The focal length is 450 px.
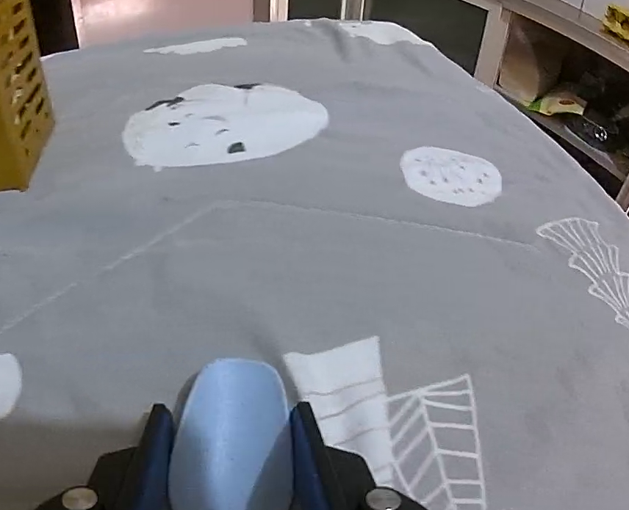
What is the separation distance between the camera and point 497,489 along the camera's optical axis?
0.374 ft

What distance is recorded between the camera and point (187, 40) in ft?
1.105

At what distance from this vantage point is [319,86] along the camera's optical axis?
0.289 m

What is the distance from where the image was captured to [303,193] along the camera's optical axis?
0.203 m

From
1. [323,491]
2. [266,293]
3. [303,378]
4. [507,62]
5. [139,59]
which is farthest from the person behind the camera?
[507,62]

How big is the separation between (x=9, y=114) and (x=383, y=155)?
19.0 cm

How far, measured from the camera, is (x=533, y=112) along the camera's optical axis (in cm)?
112.1

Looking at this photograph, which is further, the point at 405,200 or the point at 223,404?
the point at 405,200

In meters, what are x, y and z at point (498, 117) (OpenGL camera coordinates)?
(0.135, 0.099, -0.298)

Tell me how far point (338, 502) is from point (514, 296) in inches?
5.00

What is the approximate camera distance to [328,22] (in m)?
0.391

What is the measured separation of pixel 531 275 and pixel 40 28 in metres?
1.217

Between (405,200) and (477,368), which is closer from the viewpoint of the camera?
(477,368)

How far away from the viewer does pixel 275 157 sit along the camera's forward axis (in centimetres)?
22.0

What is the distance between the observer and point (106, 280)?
0.154 meters

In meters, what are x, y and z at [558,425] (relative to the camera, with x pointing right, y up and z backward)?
(0.087, -0.055, -0.132)

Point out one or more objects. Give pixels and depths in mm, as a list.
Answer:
- light blue plastic spoon [231, 461]: 99 mm
- grey cloth [301, 227]: 186 mm

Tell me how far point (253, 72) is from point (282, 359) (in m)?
0.224
